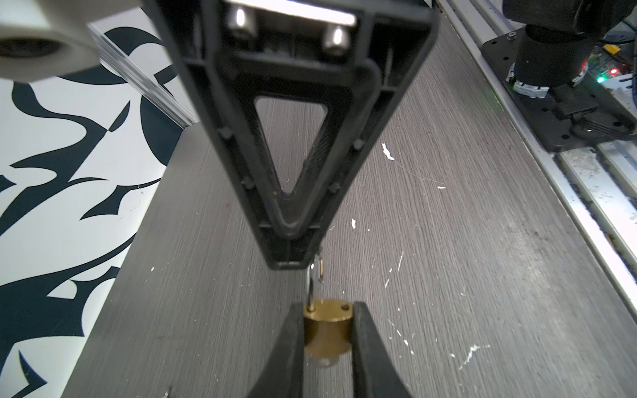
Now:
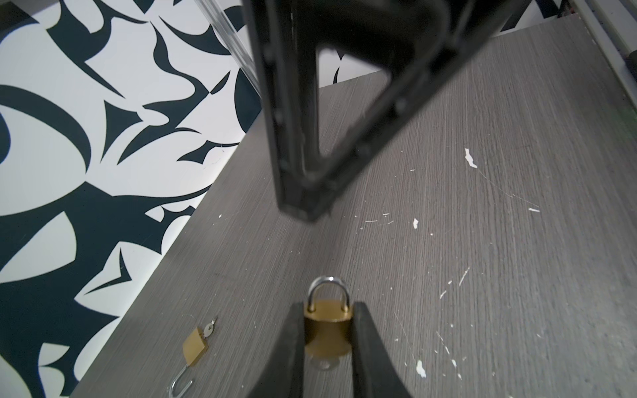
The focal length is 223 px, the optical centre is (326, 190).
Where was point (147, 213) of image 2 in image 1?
[51, 294]
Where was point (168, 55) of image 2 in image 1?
[35, 97]
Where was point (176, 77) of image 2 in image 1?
[56, 121]
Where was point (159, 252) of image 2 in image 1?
[80, 334]
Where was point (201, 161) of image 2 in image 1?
[115, 211]
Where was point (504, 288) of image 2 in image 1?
[431, 262]
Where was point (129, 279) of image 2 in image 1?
[44, 382]
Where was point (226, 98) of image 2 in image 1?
[131, 131]
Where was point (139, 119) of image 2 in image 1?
[10, 183]
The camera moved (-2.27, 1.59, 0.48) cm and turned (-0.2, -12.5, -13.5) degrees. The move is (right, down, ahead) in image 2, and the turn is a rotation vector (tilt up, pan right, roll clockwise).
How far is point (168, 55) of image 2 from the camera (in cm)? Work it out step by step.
In image 1: (35, 97)
Lens distortion: small, but non-square pixels can throw off triangulation
Estimated depth: about 53.3 cm
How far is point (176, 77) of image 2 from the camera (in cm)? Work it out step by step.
In image 1: (56, 121)
Lens distortion: small, but non-square pixels can throw off triangulation
Estimated depth: about 54.9 cm
